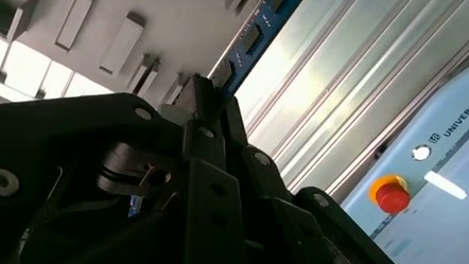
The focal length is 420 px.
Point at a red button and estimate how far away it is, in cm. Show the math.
Pixel: (394, 198)
Edge pixels: (381, 187), (403, 209)
Apparent size = √((403 − 381)² + (209 − 187)²) = 31 px
Real size ≈ 2.9 cm
Distance from the camera = focal length × real size ÷ apparent size = 420 × 2.9 ÷ 31 = 39.3 cm
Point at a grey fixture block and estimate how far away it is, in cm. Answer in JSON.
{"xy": [80, 4], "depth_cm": 34.7}
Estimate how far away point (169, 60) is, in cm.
38.1
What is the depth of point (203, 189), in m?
0.091
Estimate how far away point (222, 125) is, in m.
0.142
